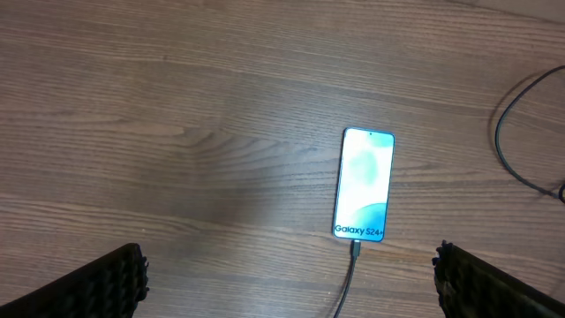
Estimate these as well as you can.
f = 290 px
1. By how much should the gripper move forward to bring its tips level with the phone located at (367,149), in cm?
Roughly 30.6 cm.
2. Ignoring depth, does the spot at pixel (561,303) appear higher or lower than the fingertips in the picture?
The spot at pixel (561,303) is lower in the picture.
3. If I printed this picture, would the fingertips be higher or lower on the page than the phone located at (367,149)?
In the picture, the fingertips appear lower than the phone located at (367,149).
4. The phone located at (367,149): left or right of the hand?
That's right.
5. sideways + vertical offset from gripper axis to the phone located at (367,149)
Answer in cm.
Move 12.1 cm right and 9.6 cm down.
